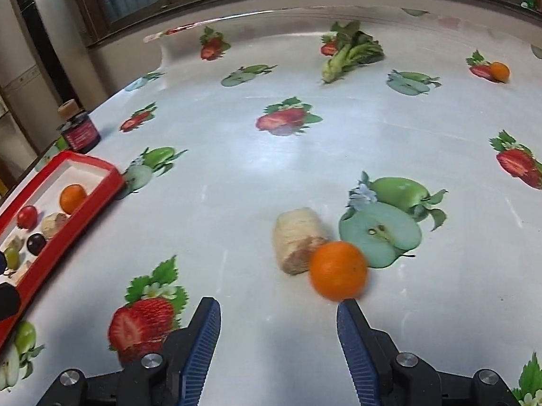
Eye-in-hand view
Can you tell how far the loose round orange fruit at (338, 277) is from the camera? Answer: about 15.3 centimeters
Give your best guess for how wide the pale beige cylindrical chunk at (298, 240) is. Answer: about 3.3 centimeters
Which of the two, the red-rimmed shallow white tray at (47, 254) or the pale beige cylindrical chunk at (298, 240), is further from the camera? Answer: the red-rimmed shallow white tray
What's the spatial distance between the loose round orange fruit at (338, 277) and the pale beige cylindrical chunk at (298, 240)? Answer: about 3.2 centimeters
